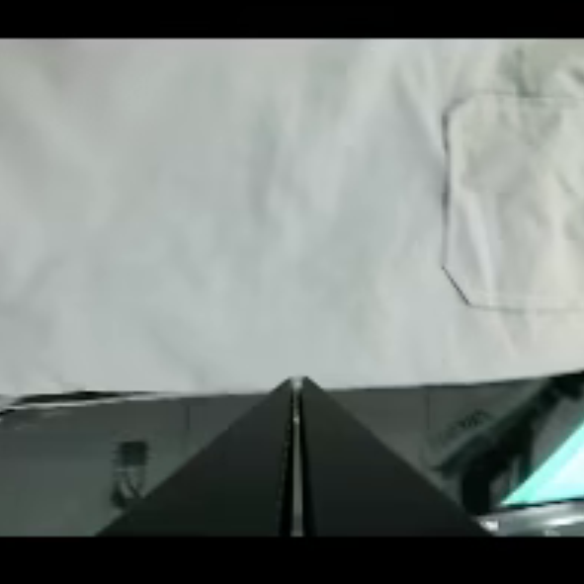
Query: Estimate the camera's range to pixel x=514, y=407. Measure in cm. No need to be exact.
Result: 44 centimetres
Query: Estimate the camera's range to pixel x=81, y=114. Measure in cm. No need to be exact.
Result: 32 centimetres
Query: Estimate the camera's range to pixel x=280, y=354. Measure in cm. No need to be exact.
Result: 37 centimetres
